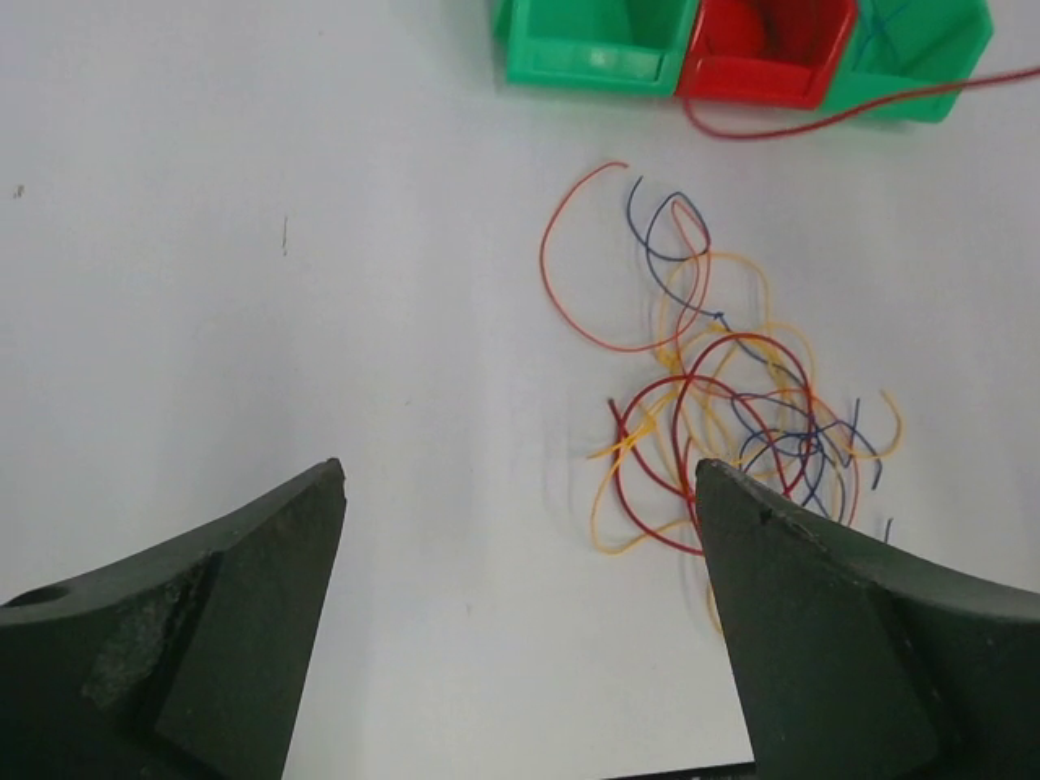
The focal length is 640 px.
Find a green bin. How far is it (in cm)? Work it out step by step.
Position in the image: (582, 44)
Endpoints: (507, 47), (686, 47)
Size in the image = 686 − 507 = 179 px
Actual size ≈ 12.2 cm
Depth = focal length × actual size ÷ size in the image = 640 × 12.2 ÷ 179 = 43.6 cm
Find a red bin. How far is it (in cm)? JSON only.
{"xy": [767, 39], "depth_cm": 50.4}
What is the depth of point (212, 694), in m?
0.086
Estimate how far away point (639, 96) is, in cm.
46.6
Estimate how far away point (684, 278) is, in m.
0.444
